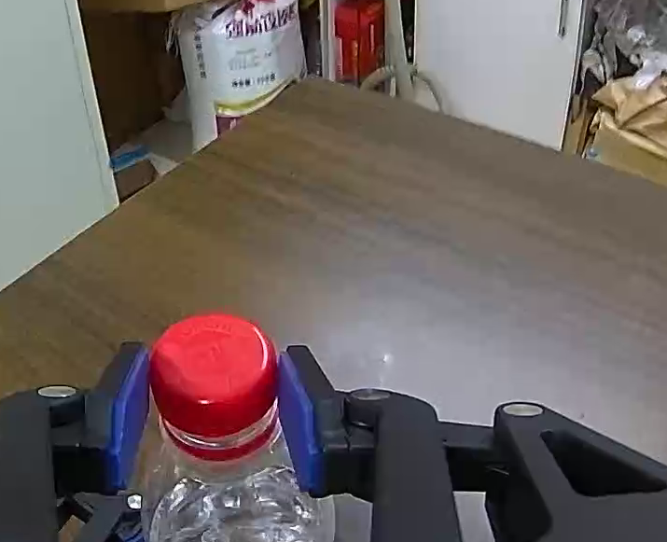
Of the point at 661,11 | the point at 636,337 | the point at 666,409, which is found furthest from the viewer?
the point at 661,11

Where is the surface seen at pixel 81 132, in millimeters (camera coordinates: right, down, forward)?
(-496, -274, 1304)

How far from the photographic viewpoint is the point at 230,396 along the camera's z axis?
0.451ft

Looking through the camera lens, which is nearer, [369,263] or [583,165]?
[369,263]

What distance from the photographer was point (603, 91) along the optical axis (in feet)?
4.65

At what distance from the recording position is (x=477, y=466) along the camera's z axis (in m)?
0.10

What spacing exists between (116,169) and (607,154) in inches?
47.29

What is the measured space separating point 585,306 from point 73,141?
1127mm

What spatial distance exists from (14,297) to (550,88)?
1359 millimetres

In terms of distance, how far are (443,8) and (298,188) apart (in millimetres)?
1187

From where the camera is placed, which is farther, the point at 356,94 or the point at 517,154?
the point at 356,94

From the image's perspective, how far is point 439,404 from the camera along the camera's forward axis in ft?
1.24

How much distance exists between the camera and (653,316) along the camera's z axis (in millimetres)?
424

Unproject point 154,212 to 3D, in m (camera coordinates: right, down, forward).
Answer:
(-0.133, -0.043, 0.507)

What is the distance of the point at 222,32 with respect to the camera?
5.192ft

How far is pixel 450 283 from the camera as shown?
451 mm

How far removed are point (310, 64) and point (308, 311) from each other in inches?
58.56

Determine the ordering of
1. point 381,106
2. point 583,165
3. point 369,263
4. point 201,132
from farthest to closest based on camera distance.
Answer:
point 201,132, point 381,106, point 583,165, point 369,263

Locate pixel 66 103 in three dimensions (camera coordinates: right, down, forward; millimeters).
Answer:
(-505, -319, 1239)

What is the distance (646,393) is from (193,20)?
1478 mm

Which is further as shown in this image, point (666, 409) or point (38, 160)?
point (38, 160)

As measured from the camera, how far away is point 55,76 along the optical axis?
1192 millimetres

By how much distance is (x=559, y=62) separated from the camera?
1460 millimetres
